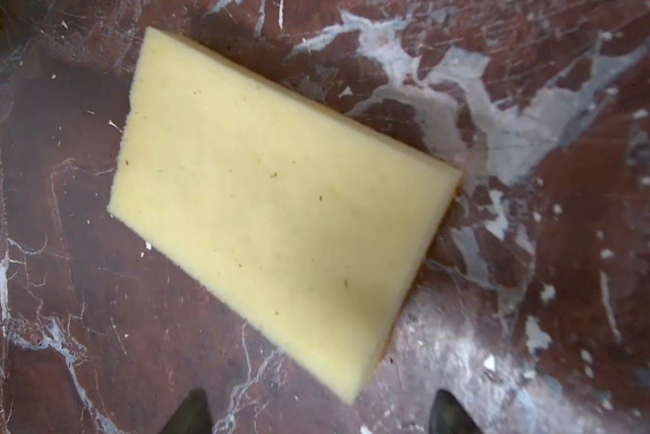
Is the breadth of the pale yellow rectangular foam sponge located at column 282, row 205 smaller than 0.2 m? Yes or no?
yes
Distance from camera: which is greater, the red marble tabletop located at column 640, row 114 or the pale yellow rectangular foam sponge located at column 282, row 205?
the pale yellow rectangular foam sponge
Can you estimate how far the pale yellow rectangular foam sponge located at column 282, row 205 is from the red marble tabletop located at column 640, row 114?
0.096 m
